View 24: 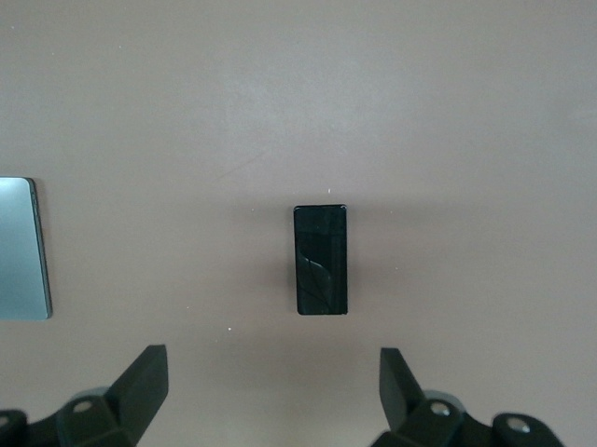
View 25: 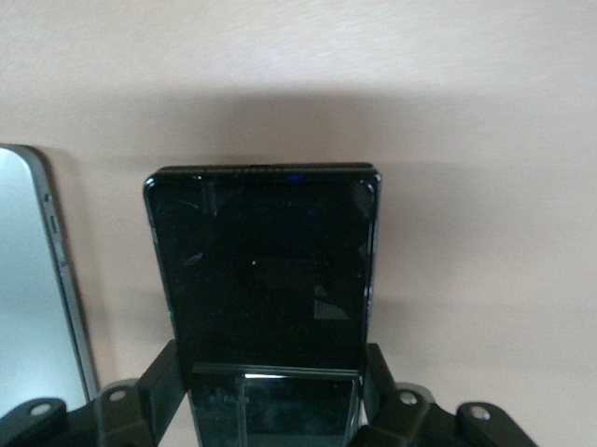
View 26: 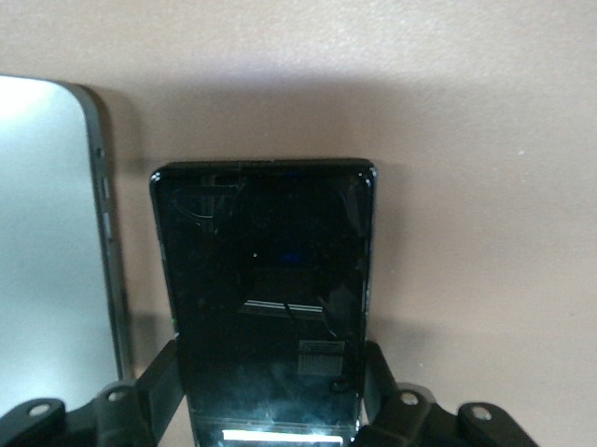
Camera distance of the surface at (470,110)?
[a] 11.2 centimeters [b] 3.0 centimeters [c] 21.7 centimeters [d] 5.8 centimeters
a

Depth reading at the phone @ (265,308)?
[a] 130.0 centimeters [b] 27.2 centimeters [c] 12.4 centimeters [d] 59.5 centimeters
c

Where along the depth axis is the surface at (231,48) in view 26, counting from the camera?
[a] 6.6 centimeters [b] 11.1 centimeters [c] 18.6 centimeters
b

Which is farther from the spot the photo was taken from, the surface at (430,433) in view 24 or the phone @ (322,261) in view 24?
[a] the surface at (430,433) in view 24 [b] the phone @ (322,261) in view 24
b

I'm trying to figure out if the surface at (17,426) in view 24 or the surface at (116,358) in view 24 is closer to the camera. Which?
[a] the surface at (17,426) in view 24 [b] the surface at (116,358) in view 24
a

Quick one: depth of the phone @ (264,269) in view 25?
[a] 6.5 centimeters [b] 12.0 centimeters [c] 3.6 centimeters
b

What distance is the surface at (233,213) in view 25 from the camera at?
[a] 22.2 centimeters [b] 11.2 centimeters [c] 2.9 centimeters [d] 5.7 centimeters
b

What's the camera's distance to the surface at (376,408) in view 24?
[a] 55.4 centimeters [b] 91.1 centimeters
a

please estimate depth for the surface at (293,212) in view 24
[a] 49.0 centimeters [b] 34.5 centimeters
a

